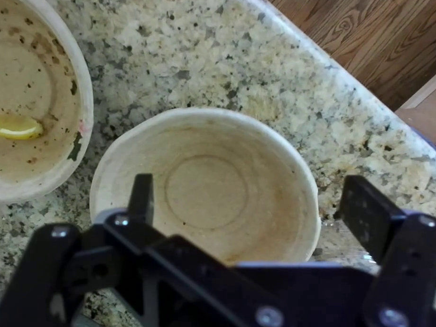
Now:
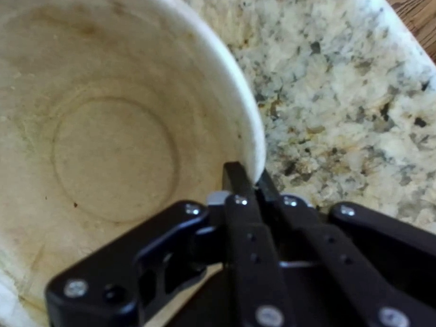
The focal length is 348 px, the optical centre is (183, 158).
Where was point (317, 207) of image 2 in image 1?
[334, 205]
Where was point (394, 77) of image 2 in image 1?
[368, 125]
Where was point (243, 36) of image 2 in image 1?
[274, 114]
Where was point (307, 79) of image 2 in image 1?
[316, 133]
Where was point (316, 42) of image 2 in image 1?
[319, 112]
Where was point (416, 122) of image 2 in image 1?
[385, 148]
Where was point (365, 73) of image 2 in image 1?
[350, 125]
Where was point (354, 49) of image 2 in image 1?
[342, 113]
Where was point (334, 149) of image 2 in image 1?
[339, 170]
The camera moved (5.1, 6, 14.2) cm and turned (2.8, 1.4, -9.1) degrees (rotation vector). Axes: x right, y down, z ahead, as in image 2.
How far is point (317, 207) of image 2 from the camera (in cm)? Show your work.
Same point in image 1: (334, 205)
Lens distortion: small
Corrected for the turn = (334, 205) rotated by (-2.8, -1.4, 9.1) degrees = (315, 245)
Shift in y = 245 − 207 = 38 px
Pixels from centre = 245 − 158 = 87 px
Depth = (focal length × move down − pixels from centre × move ahead) ÷ shift = (348 × 6 − 87 × 14.2) ÷ 38 = (2088 − 1235.4) ÷ 38 = 852.6 ÷ 38 = 22.4 cm
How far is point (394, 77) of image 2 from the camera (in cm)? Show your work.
Same point in image 1: (368, 125)
Lens distortion: small
Corrected for the turn = (368, 125) rotated by (-2.8, -1.4, 9.1) degrees = (359, 171)
Shift in y = 171 − 77 = 94 px
Pixels from centre = 171 − 158 = 13 px
Depth = (focal length × move down − pixels from centre × move ahead) ÷ shift = (348 × 6 − 13 × 14.2) ÷ 94 = (2088 − 184.6) ÷ 94 = 1903.4 ÷ 94 = 20.2 cm
